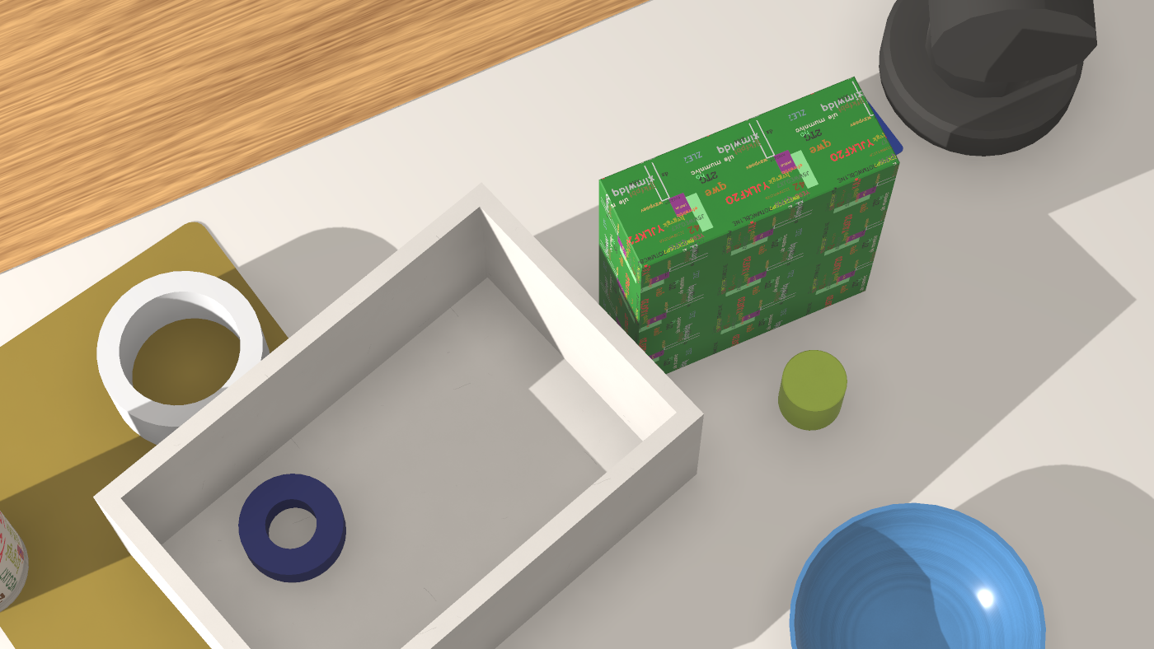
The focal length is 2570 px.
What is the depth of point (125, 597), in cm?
160.2
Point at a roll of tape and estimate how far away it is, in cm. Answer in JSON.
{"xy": [156, 313], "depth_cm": 164.2}
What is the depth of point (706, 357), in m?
1.655
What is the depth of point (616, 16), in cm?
174.2
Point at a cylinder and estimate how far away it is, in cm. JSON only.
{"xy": [812, 389], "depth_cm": 160.5}
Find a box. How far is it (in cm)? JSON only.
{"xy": [745, 226], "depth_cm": 146.8}
